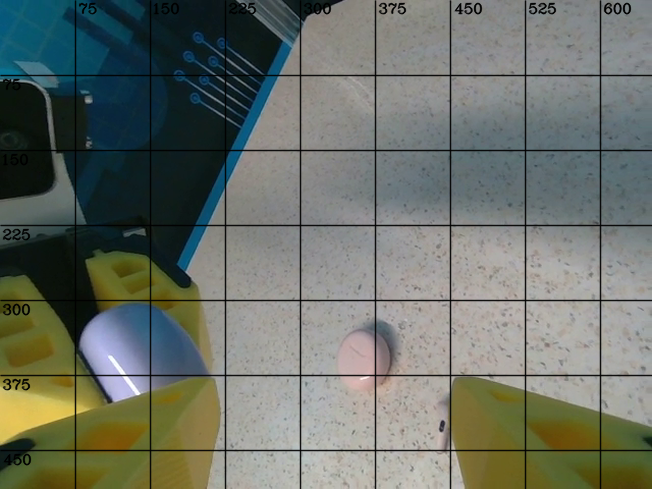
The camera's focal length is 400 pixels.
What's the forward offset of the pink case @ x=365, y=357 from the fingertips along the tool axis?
Roughly 17.6 cm.
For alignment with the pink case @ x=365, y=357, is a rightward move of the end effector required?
Yes.
